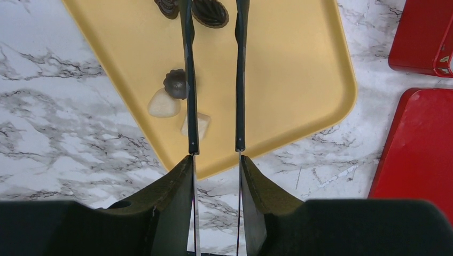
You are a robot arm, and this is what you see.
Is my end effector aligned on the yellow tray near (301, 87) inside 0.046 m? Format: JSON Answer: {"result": false}
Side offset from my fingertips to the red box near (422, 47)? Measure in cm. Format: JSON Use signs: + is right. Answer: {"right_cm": 17.7}
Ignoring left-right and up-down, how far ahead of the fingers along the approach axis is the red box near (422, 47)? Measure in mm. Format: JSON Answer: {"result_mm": 101}
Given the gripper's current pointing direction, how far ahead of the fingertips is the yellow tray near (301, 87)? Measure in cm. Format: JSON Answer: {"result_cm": 10.9}
